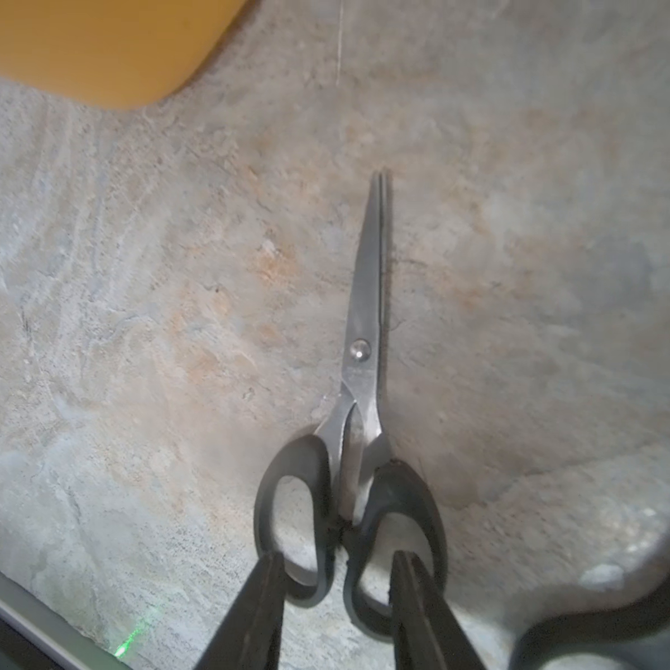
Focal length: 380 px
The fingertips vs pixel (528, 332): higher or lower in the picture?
lower
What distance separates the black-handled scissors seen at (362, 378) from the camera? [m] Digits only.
0.100
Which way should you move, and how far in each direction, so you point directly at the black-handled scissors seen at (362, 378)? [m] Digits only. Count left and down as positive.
(-0.005, -0.036)
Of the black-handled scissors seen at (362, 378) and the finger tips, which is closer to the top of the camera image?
the black-handled scissors seen at (362, 378)
